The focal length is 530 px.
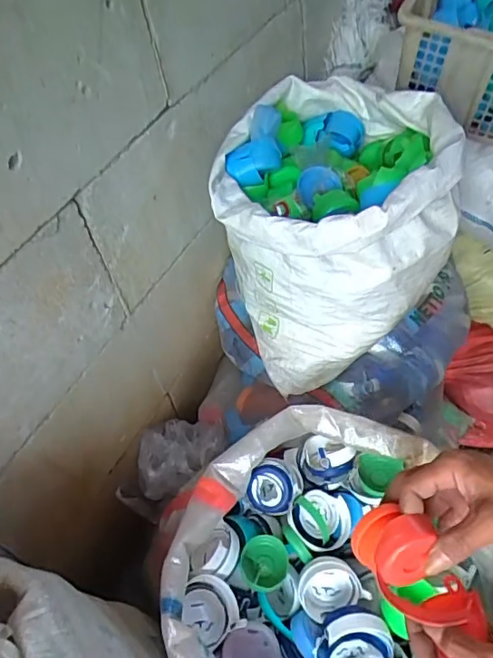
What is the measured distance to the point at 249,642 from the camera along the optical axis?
0.569 meters

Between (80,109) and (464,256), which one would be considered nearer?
(80,109)

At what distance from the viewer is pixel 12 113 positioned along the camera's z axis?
497mm

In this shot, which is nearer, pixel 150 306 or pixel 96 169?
pixel 96 169

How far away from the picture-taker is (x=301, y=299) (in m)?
0.645

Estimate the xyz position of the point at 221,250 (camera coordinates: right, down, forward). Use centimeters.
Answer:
(-4.3, -13.5, 90.6)

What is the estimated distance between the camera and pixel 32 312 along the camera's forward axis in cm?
58.0

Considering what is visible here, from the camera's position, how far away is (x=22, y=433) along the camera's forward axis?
2.032 ft

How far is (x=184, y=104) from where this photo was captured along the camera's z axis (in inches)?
28.16

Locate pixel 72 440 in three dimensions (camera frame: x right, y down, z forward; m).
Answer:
(-0.233, 0.150, 0.708)

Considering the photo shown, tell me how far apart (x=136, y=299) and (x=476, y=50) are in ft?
1.887

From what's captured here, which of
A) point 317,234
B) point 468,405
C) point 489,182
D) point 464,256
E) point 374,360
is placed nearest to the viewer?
point 317,234

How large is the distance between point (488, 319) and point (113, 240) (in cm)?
75.0

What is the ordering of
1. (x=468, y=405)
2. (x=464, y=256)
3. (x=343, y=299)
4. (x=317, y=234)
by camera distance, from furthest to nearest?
(x=468, y=405)
(x=464, y=256)
(x=343, y=299)
(x=317, y=234)

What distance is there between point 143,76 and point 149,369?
1.377 ft

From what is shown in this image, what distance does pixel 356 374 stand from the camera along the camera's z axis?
0.743 meters

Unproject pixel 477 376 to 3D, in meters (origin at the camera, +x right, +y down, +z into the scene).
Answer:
(0.484, 0.100, 1.105)

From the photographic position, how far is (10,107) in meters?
0.495

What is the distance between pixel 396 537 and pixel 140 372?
20.22 inches

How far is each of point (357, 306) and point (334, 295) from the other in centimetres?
3.4

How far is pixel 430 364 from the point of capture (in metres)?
0.770

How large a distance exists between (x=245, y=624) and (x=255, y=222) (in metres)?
0.441

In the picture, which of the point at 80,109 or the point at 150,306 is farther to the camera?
the point at 150,306
